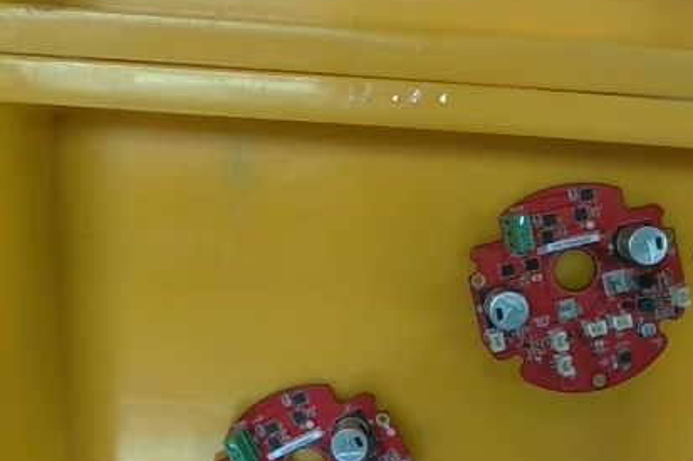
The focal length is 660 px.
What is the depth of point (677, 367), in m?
0.302
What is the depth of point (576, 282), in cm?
28.8
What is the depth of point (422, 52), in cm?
20.9
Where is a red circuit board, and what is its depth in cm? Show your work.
Position in the image: (618, 327)
Edge pixels: (478, 313), (679, 262)
Size in pixels = sqrt((679 - 478)^2 + (313 - 262)^2) = 207 px
Real size: about 9.1 cm
Depth = focal length * real size / size in pixels = 660 * 9.1 / 207 = 29.0 cm
